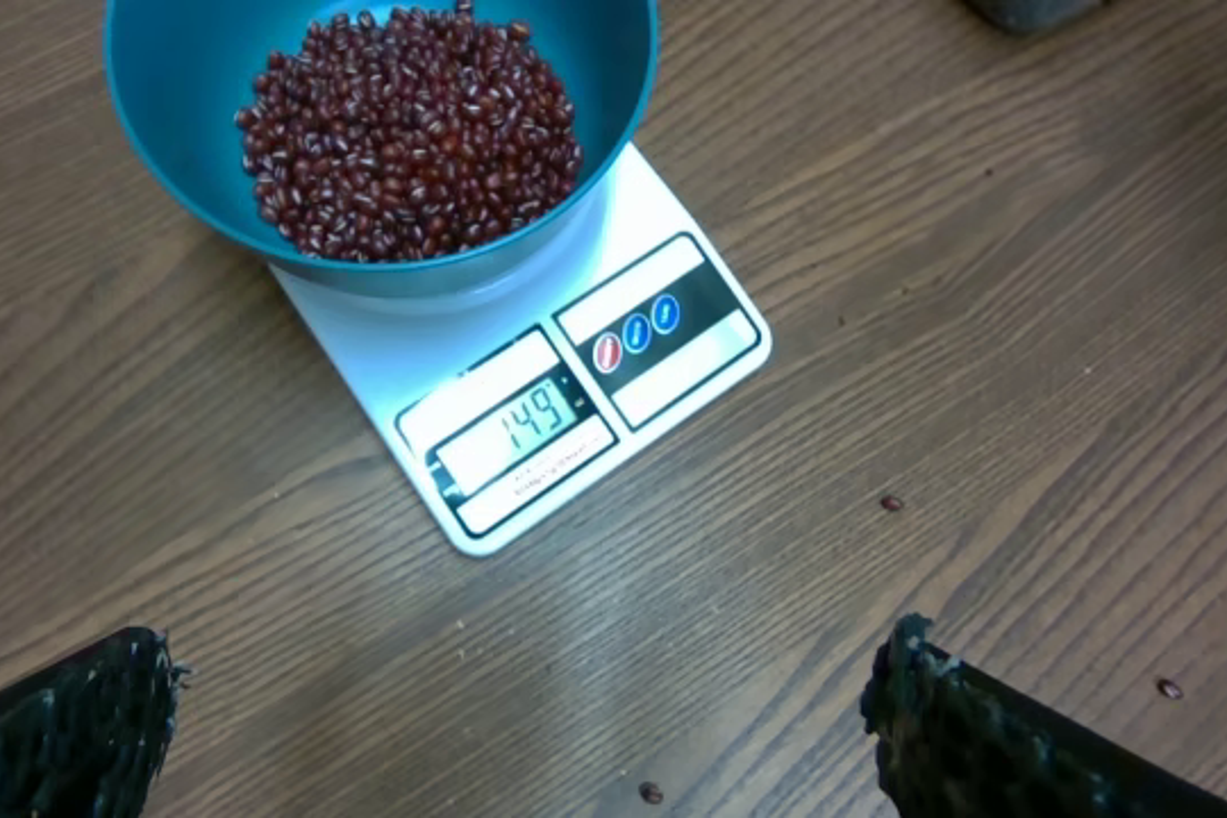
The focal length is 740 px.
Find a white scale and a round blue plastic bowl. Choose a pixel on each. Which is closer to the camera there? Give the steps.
White scale: pixel (521, 378), depth ≈ 28.4 cm
Round blue plastic bowl: pixel (189, 46), depth ≈ 24.8 cm
Compare the depths: 24.8 < 28.4
Closer: round blue plastic bowl
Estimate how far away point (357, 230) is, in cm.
25.7
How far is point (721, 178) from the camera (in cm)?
33.1
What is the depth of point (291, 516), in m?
0.287
